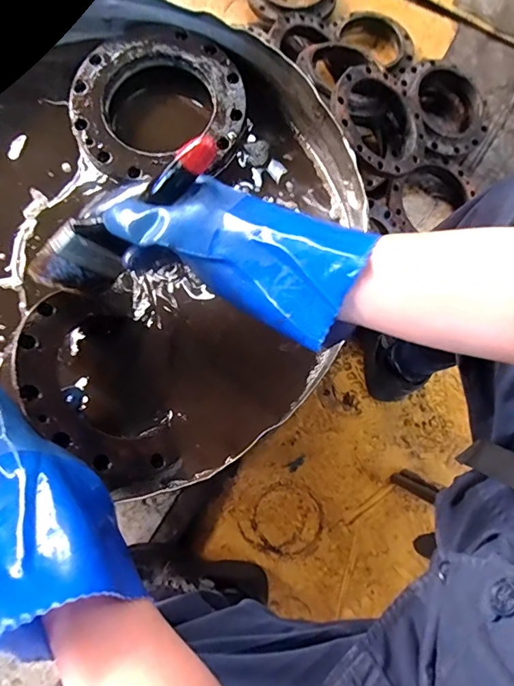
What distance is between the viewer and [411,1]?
3.450 ft

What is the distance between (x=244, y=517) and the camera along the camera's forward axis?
0.766 meters

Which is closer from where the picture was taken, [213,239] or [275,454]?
[213,239]

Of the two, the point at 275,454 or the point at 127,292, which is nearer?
the point at 127,292

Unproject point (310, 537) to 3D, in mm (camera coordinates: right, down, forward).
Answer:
(91, 330, 767)

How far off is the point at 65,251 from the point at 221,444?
238 mm

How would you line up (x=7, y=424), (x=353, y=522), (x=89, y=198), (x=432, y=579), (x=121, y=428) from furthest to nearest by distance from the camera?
(x=353, y=522)
(x=89, y=198)
(x=121, y=428)
(x=432, y=579)
(x=7, y=424)

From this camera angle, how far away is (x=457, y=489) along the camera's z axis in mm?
427

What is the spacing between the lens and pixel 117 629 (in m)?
0.277

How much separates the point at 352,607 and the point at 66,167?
77.6 centimetres

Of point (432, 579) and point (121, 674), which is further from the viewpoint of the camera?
point (432, 579)

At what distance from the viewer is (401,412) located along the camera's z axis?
2.682ft

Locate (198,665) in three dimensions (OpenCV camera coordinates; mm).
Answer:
(-38, 208, 291)

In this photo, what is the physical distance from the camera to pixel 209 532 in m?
0.753

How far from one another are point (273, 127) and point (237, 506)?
0.587 m

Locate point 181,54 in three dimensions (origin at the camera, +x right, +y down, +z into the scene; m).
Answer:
(-0.090, -0.345, 0.541)

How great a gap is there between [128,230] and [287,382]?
0.225 metres

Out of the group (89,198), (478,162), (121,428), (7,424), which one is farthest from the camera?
(478,162)

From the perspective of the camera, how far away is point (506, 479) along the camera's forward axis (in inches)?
15.11

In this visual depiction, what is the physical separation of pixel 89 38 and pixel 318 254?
480 mm

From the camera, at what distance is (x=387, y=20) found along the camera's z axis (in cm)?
99.1

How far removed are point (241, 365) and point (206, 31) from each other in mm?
401

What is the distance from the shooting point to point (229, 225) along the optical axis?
0.347m
